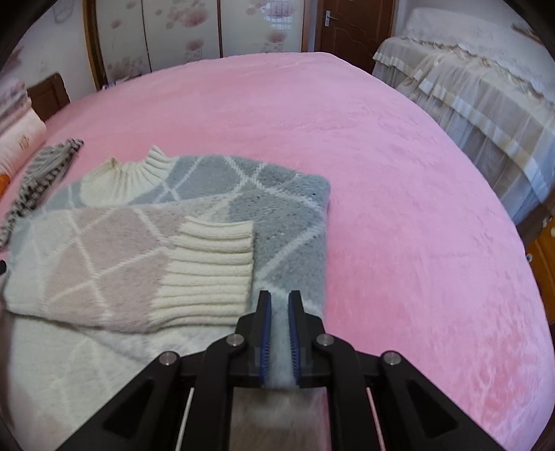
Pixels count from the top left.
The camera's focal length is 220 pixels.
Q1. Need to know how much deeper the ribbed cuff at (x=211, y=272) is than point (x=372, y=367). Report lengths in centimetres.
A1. 8.0

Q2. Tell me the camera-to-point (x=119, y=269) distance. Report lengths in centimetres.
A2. 13.2

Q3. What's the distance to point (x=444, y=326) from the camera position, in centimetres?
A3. 12.0

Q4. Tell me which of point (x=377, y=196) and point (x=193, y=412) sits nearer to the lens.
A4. point (x=193, y=412)

